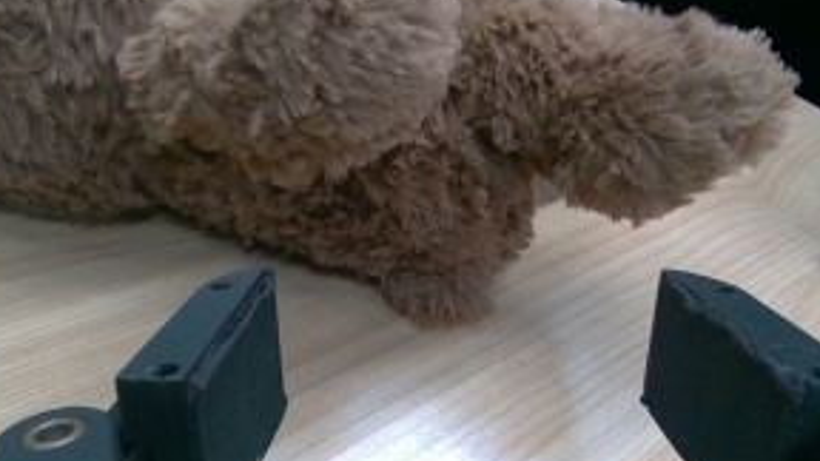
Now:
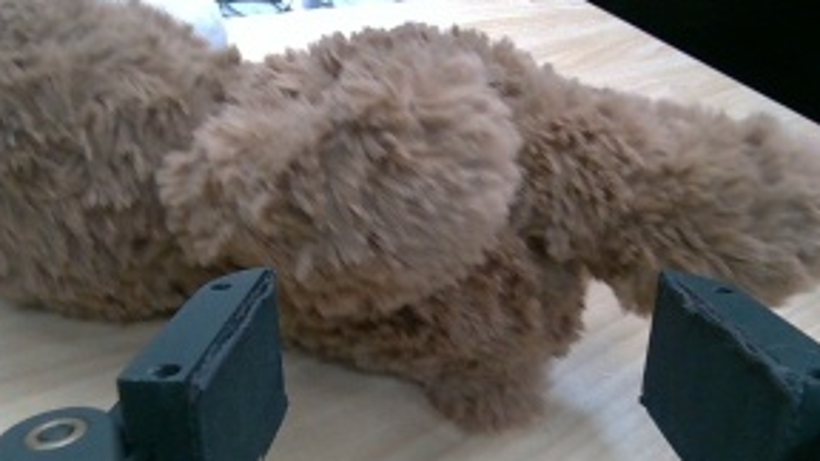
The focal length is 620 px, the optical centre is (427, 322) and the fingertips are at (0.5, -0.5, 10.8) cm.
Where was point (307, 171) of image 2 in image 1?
[258, 28]
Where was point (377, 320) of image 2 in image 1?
[331, 205]
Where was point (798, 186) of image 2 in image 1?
[720, 67]
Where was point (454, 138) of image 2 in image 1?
out of view
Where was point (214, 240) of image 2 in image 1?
[173, 109]
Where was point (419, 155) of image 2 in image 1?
[362, 8]
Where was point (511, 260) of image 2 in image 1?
[457, 146]
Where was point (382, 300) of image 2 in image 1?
[332, 162]
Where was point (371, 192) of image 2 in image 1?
[317, 44]
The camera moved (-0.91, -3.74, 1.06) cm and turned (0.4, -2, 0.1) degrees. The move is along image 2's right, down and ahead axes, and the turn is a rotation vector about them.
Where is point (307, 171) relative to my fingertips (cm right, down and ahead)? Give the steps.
In image 1: (258, 28)
Lens distortion: small
Corrected for the turn = (258, 28) rotated by (-0.4, 2, -0.1) degrees = (281, 36)
Disparity in y = 36 - 171 = -135 px
Pixels from centre = 36 - 322 = -286 px
Depth = (focal length × move down - pixels from centre × move ahead) / disparity = (620 × (-3.74) - (-286) × 1.06) / (-135) = (-2318.8 - (-303.16)) / (-135) = -2015.64 / (-135) = 14.9 cm
Right of the camera = (x - centre x) × depth / focal length = (307 - 427) × 14.9 / 620 = -2.9 cm
Down from the camera = (y - centre y) × depth / focal length = (171 - 322) × 14.9 / 620 = -3.6 cm
Offset = (right, down, depth) - fingertips = (-2.9, -3.6, 14.9) - (0.5, -0.5, 10.8) = (-3.4, -3.1, 4.1) cm
Between the fingers? no
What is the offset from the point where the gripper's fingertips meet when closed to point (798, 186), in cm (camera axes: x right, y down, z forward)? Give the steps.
In image 1: (720, 67)
Lens distortion: small
Corrected for the turn = (720, 67) rotated by (-0.4, 2, -0.1) degrees = (746, 67)
Disparity in y = 67 - 186 = -119 px
Pixels from centre = 67 - 322 = -255 px
Depth = (focal length × move down - pixels from centre × move ahead) / disparity = (620 × (-3.74) - (-255) × 1.06) / (-119) = (-2318.8 - (-270.3)) / (-119) = -2048.5 / (-119) = 17.2 cm
Right of the camera = (x - centre x) × depth / focal length = (798 - 427) × 17.2 / 620 = 10.3 cm
Down from the camera = (y - centre y) × depth / focal length = (186 - 322) × 17.2 / 620 = -3.8 cm
Offset = (right, down, depth) - fingertips = (10.3, -3.8, 17.2) - (0.5, -0.5, 10.8) = (9.8, -3.3, 6.4) cm
Between the fingers? no
